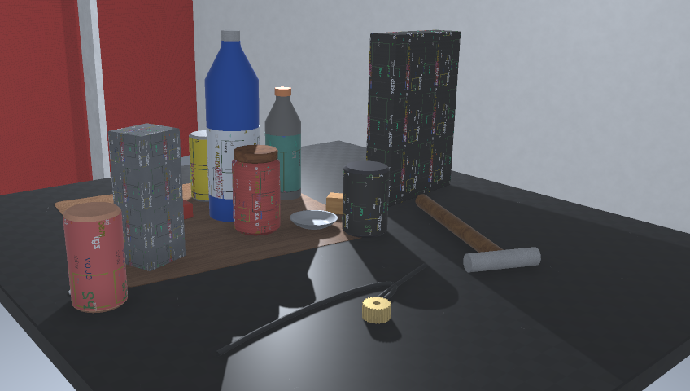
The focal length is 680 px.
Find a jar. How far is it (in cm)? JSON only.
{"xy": [255, 190], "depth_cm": 106.2}
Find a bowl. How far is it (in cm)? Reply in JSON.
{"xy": [313, 219], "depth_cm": 116.0}
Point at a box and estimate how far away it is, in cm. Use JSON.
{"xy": [149, 193], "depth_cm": 91.7}
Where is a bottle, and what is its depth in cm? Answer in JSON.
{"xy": [286, 142], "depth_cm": 124.3}
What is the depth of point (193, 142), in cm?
122.4
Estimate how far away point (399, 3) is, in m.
4.452
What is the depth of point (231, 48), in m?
1.095
